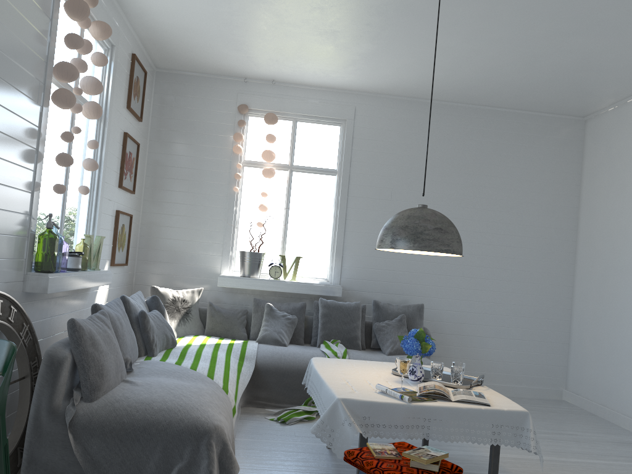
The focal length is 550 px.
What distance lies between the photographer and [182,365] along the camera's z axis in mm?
4367

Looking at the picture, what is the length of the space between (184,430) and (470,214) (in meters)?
4.96

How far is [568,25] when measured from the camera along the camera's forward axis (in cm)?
469

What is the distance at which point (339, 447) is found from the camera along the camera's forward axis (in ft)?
10.0

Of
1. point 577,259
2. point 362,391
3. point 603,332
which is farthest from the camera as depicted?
point 577,259

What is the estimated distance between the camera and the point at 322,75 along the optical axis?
6.46 m

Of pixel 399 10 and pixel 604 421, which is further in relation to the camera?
pixel 604 421

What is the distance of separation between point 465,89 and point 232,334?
3.95 m

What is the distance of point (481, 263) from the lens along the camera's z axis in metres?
7.03

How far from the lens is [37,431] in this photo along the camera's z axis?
10.2 ft

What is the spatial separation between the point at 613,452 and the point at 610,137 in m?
3.68

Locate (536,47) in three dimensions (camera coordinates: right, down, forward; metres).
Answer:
(2.08, -1.89, 5.18)

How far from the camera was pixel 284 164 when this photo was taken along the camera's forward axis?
6907mm

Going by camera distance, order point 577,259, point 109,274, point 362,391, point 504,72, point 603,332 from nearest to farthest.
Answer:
point 362,391 → point 109,274 → point 504,72 → point 603,332 → point 577,259

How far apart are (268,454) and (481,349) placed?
3.82 m

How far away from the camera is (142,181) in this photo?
6661 mm

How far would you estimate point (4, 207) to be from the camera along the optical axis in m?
3.30

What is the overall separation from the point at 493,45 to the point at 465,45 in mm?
264

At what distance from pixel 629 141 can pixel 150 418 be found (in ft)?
19.3

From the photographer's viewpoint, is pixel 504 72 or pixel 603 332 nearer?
pixel 504 72

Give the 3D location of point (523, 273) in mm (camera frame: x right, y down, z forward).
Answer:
(2683, 346, 7070)

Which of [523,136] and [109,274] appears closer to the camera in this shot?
[109,274]

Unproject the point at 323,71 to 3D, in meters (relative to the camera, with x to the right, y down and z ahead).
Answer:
(0.09, -2.03, 6.34)
